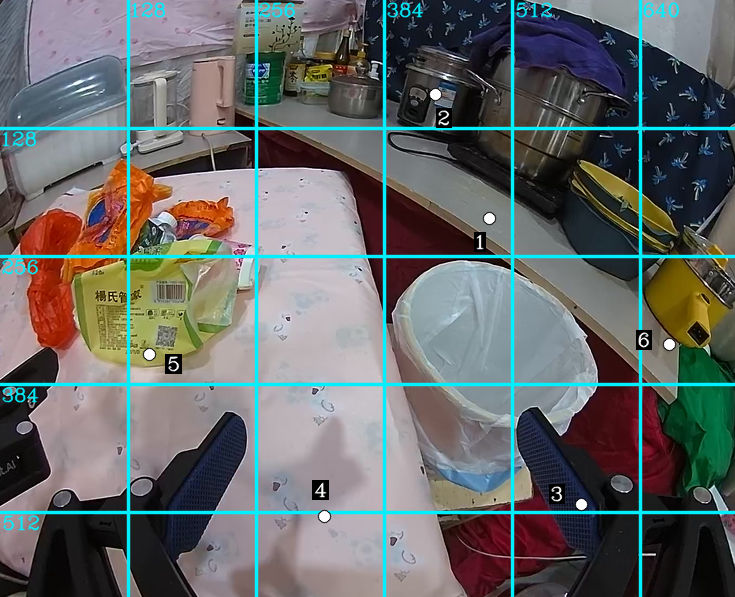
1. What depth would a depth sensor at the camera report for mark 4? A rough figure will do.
20 centimetres
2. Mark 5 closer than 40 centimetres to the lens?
yes
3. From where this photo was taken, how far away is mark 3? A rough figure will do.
6 centimetres
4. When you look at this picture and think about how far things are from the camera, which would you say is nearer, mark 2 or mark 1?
mark 1
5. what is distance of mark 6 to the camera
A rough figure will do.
38 centimetres
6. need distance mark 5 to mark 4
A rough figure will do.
21 centimetres
